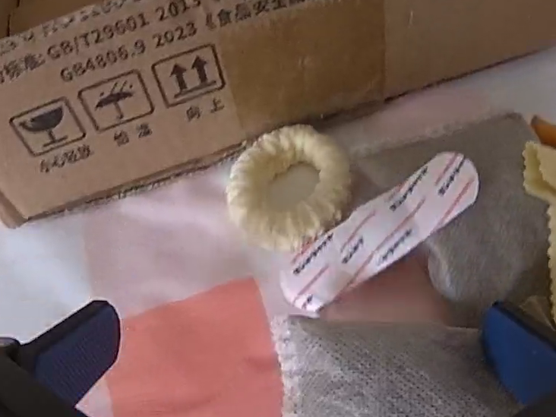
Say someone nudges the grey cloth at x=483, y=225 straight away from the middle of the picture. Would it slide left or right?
right
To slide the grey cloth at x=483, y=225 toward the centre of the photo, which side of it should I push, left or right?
right
